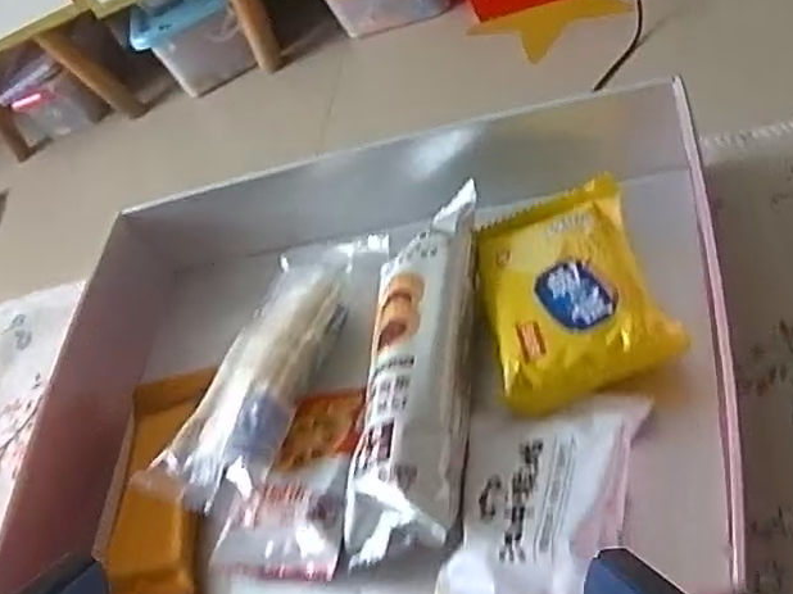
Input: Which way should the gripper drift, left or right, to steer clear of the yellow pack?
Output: left
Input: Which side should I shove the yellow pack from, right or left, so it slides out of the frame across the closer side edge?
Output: left
